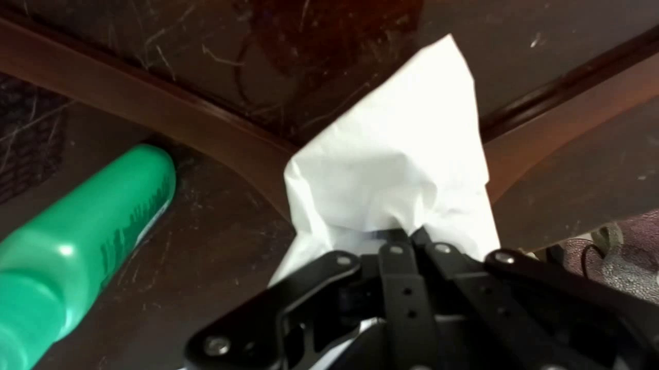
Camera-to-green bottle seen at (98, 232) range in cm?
10.9cm.
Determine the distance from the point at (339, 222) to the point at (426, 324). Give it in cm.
6.7cm.
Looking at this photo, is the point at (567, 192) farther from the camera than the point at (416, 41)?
Yes.
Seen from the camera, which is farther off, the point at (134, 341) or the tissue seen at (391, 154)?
The point at (134, 341).
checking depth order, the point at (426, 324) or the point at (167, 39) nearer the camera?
The point at (426, 324).
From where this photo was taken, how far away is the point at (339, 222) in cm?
14.7cm.
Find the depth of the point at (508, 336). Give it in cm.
8.0cm.
